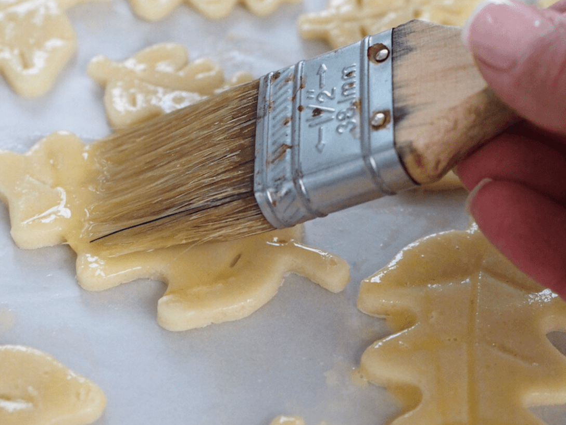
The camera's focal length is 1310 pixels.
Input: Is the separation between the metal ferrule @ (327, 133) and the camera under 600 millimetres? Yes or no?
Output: yes
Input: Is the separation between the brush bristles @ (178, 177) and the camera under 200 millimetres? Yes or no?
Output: no
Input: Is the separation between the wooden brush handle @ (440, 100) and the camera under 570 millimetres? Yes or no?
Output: yes
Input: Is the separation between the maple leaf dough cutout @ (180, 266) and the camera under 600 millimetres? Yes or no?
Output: yes
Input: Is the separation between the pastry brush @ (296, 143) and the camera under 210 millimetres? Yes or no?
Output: no
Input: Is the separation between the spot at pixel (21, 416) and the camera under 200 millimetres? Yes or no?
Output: no
